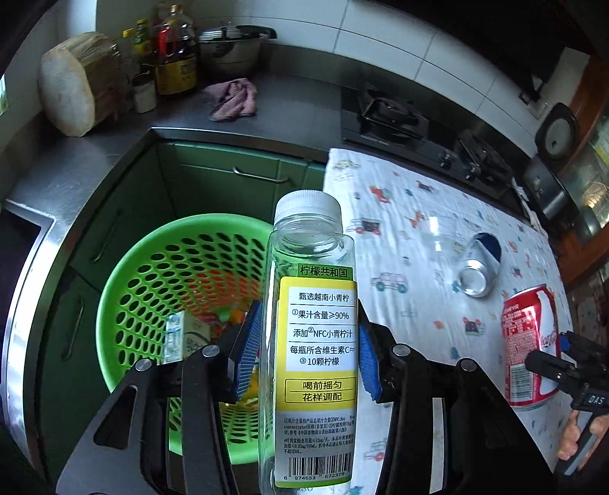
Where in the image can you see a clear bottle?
(316, 343)

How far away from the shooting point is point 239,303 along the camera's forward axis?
16.25 inches

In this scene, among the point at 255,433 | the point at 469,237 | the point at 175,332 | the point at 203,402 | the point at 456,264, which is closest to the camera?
the point at 203,402

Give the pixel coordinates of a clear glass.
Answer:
[438, 236]

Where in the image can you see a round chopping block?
(72,82)

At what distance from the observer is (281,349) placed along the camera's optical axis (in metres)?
0.084

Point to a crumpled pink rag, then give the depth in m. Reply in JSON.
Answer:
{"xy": [232, 100], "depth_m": 0.449}

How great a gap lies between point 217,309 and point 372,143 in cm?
47.9

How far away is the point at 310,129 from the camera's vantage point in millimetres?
476

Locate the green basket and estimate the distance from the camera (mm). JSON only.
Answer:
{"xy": [126, 289], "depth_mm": 208}

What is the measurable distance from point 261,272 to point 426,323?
23.3 centimetres

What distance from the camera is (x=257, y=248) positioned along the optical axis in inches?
11.41

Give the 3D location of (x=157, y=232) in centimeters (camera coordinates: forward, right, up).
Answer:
(23.4, -17.4, 1.5)

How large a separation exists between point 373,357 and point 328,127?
1.718 feet

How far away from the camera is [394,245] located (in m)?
0.314

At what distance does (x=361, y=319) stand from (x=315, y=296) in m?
0.024

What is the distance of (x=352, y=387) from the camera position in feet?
0.272

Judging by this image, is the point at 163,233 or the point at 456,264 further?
the point at 456,264

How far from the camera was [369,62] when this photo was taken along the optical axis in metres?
0.645

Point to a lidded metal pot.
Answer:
[232,48]

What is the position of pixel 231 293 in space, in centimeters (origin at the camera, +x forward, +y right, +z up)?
(38.6, -13.0, -8.2)

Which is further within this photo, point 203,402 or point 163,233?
point 163,233

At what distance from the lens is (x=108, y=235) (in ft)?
1.125
